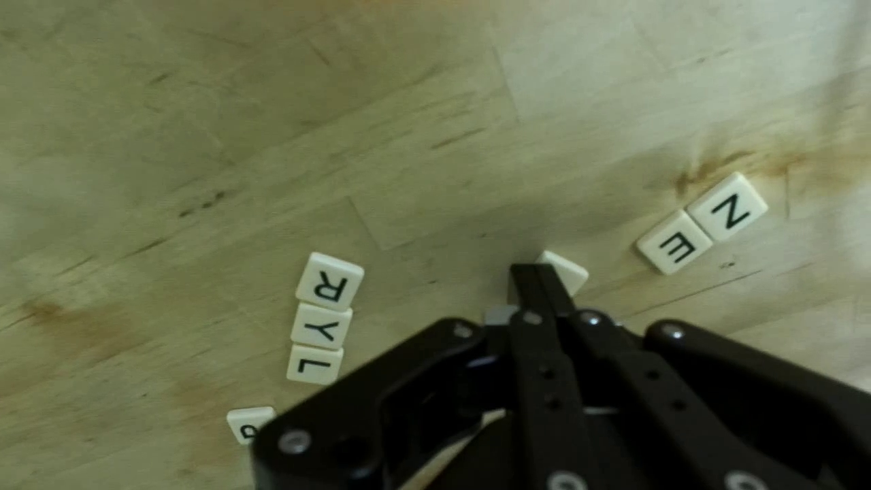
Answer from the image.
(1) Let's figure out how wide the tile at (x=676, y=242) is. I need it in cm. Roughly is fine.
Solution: 2 cm.
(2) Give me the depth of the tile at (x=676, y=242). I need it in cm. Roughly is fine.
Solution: 17 cm.
